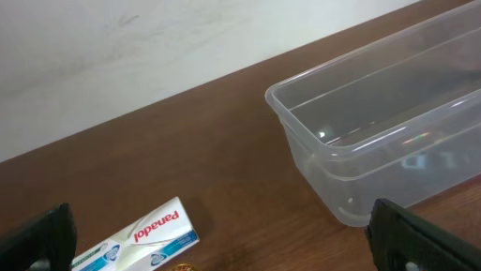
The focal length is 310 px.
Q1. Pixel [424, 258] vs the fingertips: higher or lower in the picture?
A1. lower

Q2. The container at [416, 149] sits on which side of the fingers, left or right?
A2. right

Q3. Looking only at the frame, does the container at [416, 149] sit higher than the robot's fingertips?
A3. yes

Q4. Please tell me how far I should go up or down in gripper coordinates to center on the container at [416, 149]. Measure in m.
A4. down 0.052

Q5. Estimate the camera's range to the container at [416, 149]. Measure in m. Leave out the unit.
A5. 0.223

